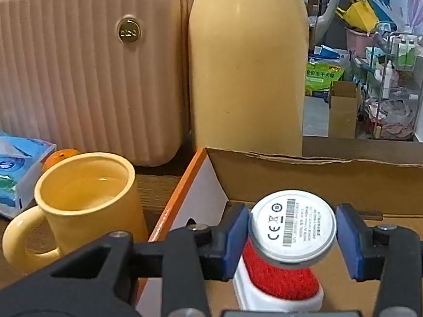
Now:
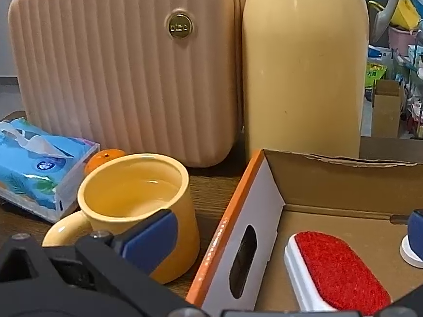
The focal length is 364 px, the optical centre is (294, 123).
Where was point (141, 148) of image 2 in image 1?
[94, 147]
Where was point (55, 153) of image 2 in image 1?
[15, 153]
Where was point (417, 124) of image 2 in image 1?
[374, 125]
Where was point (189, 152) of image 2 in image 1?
[139, 152]
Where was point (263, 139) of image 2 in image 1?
[208, 139]
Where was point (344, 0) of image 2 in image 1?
[284, 6]
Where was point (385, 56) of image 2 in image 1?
[343, 58]
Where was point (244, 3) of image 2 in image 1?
[190, 9]
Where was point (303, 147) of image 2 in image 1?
[244, 145]
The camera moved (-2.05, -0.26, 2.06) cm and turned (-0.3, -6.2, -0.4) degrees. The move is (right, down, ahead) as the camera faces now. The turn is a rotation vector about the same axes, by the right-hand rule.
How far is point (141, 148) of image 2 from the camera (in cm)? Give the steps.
Match in image 1: (94, 147)
Lens distortion: too large to triangulate
Depth by eye ≈ 39.9 cm
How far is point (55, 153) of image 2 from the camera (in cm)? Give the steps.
Match in image 1: (15, 153)
Lens distortion: too large to triangulate
Depth by eye ≈ 32.5 cm
